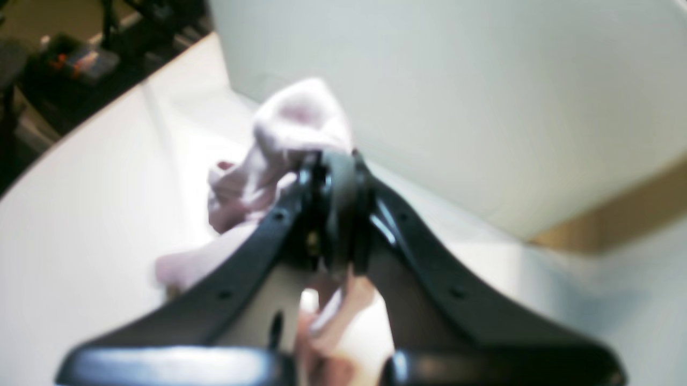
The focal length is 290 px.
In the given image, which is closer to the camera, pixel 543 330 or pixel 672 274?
pixel 543 330

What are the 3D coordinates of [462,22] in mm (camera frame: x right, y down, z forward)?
(138, -199, 342)

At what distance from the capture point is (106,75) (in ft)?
3.71

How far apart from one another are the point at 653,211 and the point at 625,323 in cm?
19.2

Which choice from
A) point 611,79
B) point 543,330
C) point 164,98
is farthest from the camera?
point 164,98

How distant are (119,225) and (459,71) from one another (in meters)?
0.61

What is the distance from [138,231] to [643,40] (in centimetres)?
73.0

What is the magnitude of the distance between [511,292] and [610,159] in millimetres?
297

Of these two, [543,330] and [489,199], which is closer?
[543,330]

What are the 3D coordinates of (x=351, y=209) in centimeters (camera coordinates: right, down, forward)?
(0.2, 0.5, 9.6)

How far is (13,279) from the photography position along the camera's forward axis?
1.481 feet

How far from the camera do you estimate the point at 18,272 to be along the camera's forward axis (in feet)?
1.50

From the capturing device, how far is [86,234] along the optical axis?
503 millimetres

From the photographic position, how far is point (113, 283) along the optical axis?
1.546 ft

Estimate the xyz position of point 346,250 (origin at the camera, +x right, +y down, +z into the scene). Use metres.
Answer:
(0.001, 0.019, 0.100)

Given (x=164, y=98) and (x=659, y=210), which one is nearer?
(x=659, y=210)

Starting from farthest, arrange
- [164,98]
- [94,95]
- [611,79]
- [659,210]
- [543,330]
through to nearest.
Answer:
[94,95] > [164,98] > [659,210] > [611,79] > [543,330]

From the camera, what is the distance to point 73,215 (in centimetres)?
51.5

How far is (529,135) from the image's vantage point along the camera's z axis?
40.5 centimetres

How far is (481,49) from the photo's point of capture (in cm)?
35.4

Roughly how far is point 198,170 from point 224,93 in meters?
0.23

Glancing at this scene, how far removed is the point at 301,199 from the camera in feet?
0.30

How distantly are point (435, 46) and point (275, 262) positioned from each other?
1.288ft
